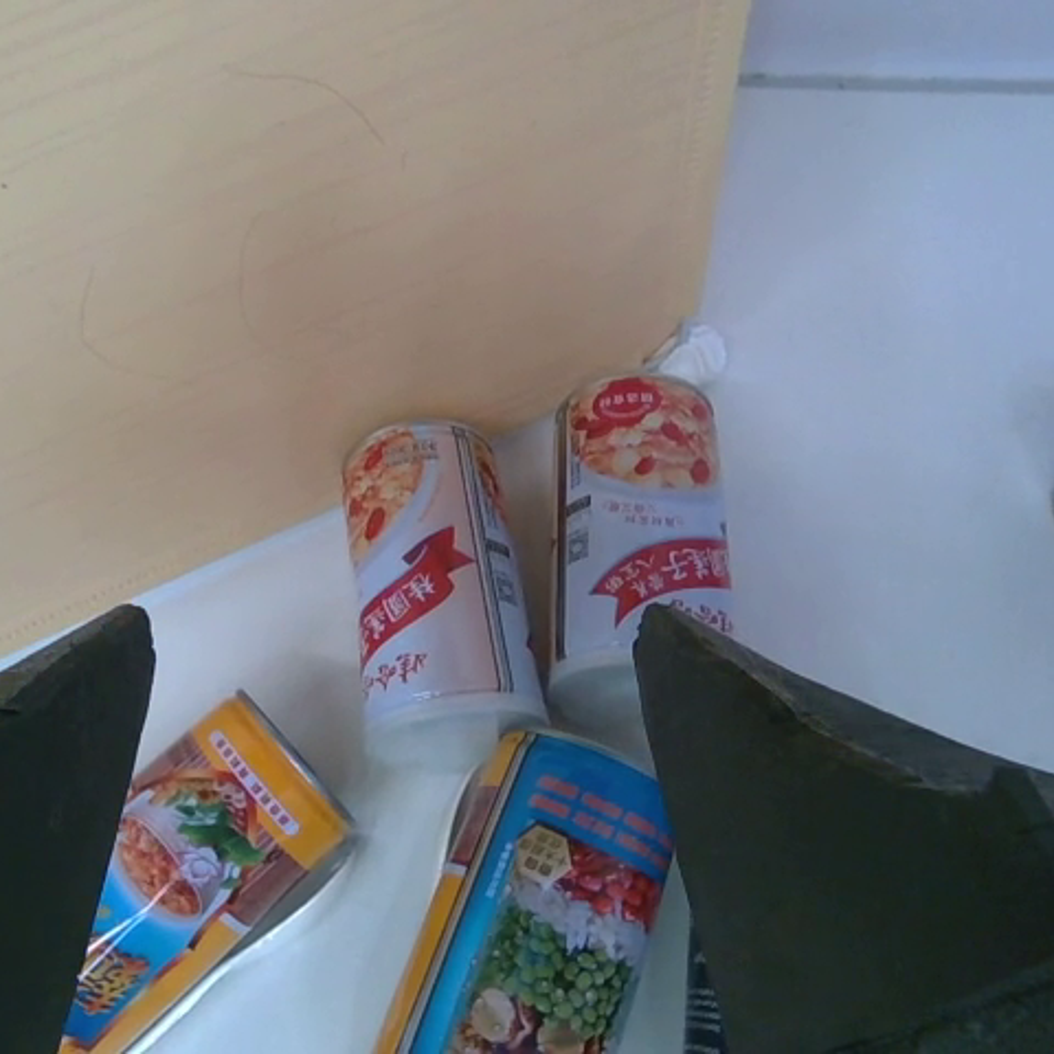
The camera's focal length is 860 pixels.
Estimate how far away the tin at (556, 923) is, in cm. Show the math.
Physical size ≈ 6.1 cm
Edges: (440, 882), (641, 953)
Apparent size = √((641 − 440)² + (953 − 882)²) = 213 px
Distance from the camera = focal length × physical size ÷ apparent size = 860 × 6.1 ÷ 213 = 24.6 cm
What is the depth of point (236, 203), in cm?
24.7
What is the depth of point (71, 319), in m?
0.255
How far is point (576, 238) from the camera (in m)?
0.313
